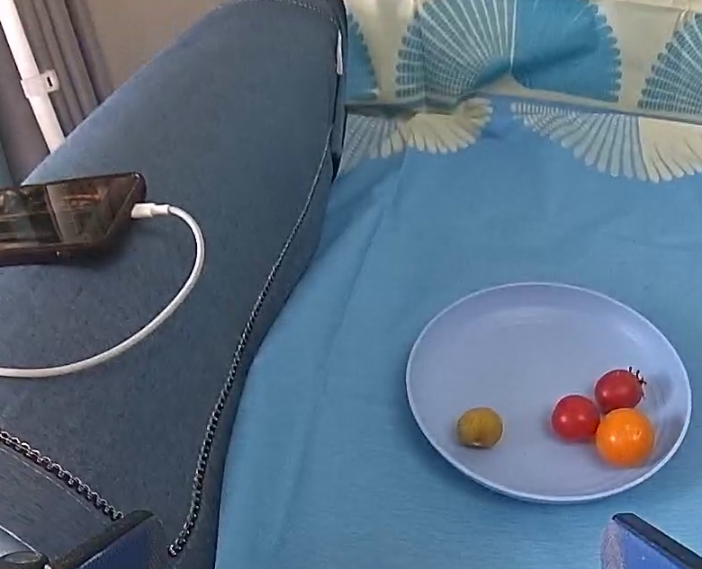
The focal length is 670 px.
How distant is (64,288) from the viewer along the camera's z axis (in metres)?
0.350

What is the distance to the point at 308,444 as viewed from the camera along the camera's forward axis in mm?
421

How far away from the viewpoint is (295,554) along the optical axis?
35.7 centimetres

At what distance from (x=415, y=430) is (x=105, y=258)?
22.2 centimetres

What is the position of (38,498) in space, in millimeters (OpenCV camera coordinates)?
(-145, 94, 272)

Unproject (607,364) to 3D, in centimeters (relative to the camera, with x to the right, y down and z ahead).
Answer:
(18.2, 5.5, 45.2)

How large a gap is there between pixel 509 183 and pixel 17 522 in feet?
1.749

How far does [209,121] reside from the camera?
512mm

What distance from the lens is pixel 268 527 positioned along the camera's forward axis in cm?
35.9

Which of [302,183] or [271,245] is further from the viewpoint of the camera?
[302,183]

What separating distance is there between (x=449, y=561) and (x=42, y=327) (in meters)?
0.261

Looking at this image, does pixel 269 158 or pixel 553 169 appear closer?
pixel 269 158

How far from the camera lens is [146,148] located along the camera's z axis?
18.13 inches

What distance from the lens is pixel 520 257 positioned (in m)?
0.562

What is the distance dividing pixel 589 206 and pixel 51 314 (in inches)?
18.95

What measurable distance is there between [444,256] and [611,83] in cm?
32.6

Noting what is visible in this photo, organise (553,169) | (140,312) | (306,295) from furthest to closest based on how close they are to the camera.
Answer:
(553,169), (306,295), (140,312)

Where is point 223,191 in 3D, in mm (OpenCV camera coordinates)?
(-91, -67, 470)

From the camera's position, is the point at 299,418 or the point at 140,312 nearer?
the point at 140,312

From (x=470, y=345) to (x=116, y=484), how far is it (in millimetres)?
268

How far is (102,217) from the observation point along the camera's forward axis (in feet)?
1.216

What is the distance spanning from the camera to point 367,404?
0.448 m

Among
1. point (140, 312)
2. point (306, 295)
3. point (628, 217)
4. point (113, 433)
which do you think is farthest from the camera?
point (628, 217)
